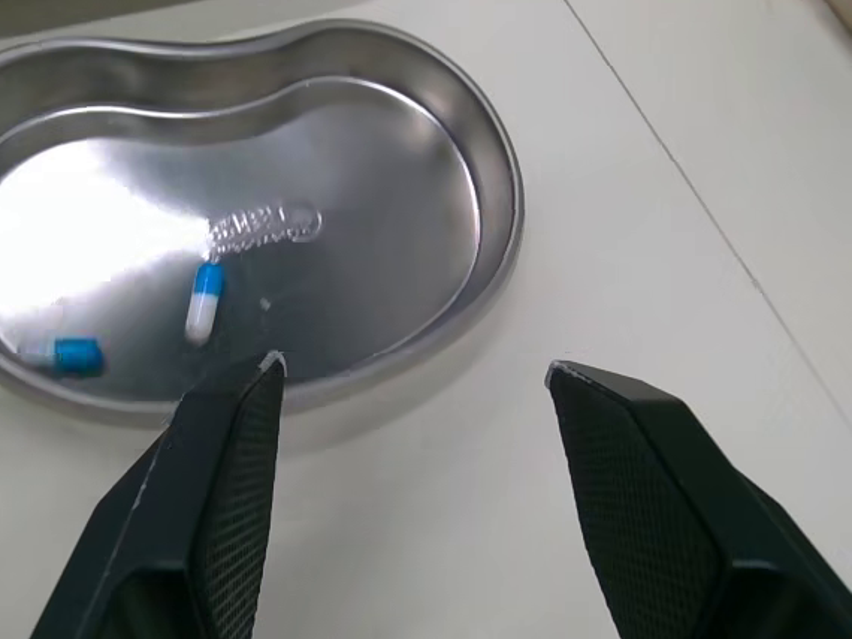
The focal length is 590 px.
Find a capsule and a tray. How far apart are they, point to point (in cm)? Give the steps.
Capsule: pixel (210, 280), depth ~ 16.8 cm
Tray: pixel (69, 168), depth ~ 16.7 cm
Offset in the image plane ~ 5.2 cm
Depth offset = 16.8 - 16.7 = 0.1 cm
Straight-line distance = sqrt(offset in the image plane**2 + depth offset**2) = sqrt(5.2**2 + 0.1**2) = 5.2 cm
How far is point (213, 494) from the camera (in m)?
0.062
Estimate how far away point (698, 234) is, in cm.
24.0
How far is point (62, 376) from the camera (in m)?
0.150
